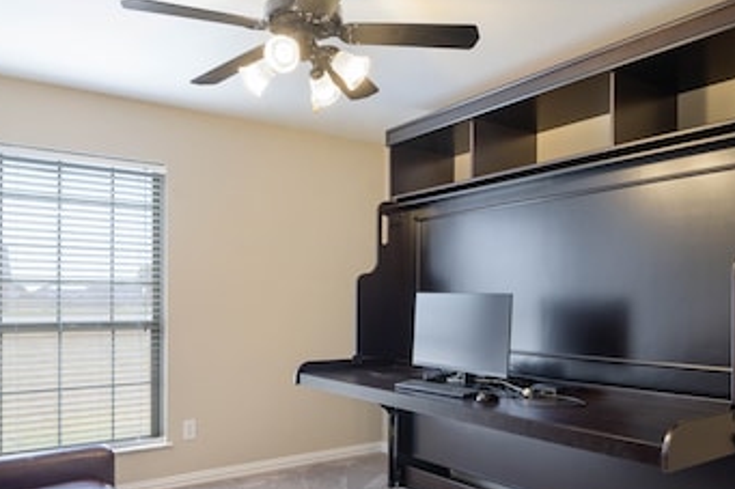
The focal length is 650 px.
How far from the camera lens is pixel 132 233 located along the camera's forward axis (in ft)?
12.6

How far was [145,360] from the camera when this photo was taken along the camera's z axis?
3856 millimetres

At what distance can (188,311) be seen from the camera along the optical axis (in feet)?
13.0

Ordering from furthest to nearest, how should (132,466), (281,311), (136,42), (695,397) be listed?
1. (281,311)
2. (132,466)
3. (136,42)
4. (695,397)

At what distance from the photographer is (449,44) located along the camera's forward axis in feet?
7.17

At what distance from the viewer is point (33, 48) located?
3033mm

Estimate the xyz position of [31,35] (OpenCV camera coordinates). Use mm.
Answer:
(-1492, -917, 2887)

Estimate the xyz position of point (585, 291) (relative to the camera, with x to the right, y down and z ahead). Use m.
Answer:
(0.98, 0.22, 2.95)

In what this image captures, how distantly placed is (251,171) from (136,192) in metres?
0.76

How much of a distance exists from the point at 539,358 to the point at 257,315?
6.32ft

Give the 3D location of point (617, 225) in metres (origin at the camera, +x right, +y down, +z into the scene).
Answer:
(1.07, -0.08, 2.83)

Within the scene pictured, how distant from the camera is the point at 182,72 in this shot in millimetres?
3343

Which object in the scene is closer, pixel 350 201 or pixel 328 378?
pixel 328 378

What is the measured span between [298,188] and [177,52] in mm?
1563

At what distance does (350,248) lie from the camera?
4.74 metres

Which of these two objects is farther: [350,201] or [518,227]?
[350,201]

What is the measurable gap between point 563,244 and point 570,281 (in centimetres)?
17

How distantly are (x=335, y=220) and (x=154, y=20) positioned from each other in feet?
7.19

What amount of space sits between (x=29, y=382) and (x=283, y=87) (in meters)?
2.15

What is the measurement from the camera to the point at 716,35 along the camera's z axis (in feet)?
7.99

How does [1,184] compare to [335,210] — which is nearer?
[1,184]

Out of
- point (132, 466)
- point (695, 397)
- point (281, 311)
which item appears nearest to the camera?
point (695, 397)

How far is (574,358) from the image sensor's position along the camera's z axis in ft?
9.69
